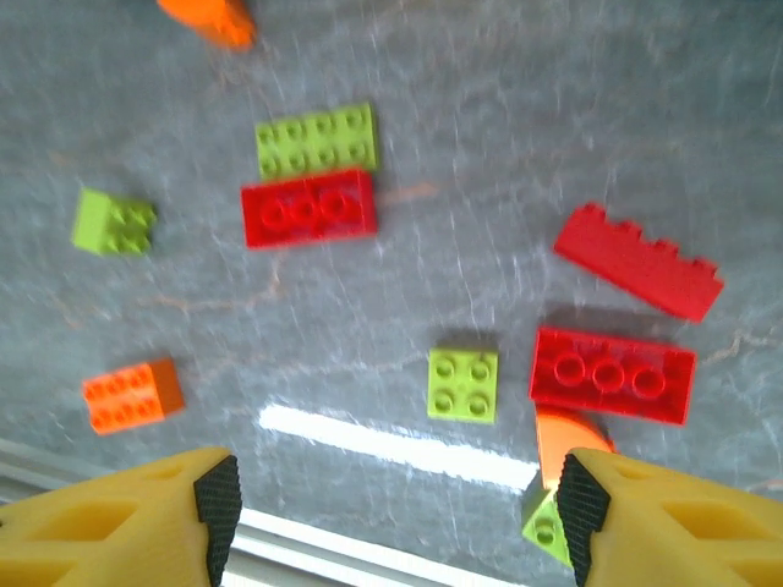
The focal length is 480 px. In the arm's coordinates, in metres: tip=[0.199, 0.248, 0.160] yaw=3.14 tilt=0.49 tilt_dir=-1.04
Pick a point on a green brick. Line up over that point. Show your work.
Green brick: pixel (463, 376)
Where the gripper would land: (472, 354)
Offset right in the picture ≈ -0.004 m
Offset up in the picture ≈ -0.010 m
Picture right, in the arm's axes = (cos(yaw), sin(yaw)) = (cos(3.14), sin(3.14)) = (-1.000, 0.002)
Picture up, in the arm's axes = (-sin(yaw), cos(yaw)) = (-0.002, -1.000)
Move = offset right × picture right + offset up × picture up = -0.004 × (-1.000, 0.002) + (-0.010) × (-0.002, -1.000) = (0.004, 0.010) m
Target = tip + move = (0.199, 0.248) + (0.004, 0.010) = (0.203, 0.258) m
Length of the move = √(0.004² + 0.010²) = 0.011 m
Already lined up (within 0.02 m)? 0.011 < 0.02, so yes
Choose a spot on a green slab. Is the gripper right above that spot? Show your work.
Green slab: pixel (113, 225)
Where the gripper would land: (472, 354)
Offset right in the picture ≈ -0.188 m
Offset up in the picture ≈ 0.064 m
Picture right, in the arm's axes = (cos(yaw), sin(yaw)) = (cos(3.14), sin(3.14)) = (-1.000, 0.002)
Picture up, in the arm's axes = (-sin(yaw), cos(yaw)) = (-0.002, -1.000)
Move = offset right × picture right + offset up × picture up = -0.188 × (-1.000, 0.002) + 0.064 × (-0.002, -1.000) = (0.188, -0.064) m
Target = tip + move = (0.199, 0.248) + (0.188, -0.064) = (0.387, 0.184) m
Length of the move = √(0.188² + (-0.064)²) = 0.199 m
Lined up (within 0.02 m)? 0.199 ≥ 0.02, so no
